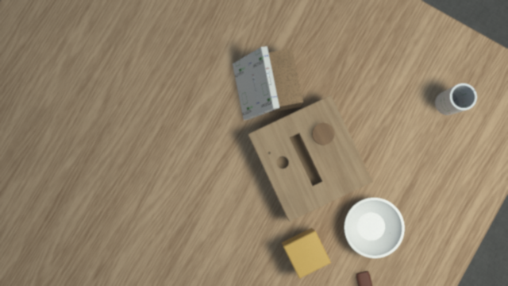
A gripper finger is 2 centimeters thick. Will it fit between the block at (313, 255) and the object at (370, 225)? yes
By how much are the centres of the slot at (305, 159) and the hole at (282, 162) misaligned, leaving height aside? about 3 centimeters
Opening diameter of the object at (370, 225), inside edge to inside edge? about 8 centimeters
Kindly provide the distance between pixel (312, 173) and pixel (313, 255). about 12 centimeters
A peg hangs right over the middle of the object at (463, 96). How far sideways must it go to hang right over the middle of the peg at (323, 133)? about 20 centimeters
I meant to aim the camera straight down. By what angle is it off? about 4 degrees
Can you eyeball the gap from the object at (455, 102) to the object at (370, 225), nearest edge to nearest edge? about 16 centimeters
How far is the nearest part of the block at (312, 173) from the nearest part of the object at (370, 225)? about 2 centimeters
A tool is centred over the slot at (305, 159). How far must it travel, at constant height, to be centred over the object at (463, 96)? about 24 centimeters
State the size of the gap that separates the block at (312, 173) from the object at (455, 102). about 14 centimeters
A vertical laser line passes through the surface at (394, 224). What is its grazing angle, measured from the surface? about 40 degrees
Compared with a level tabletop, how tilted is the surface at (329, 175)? about 0 degrees
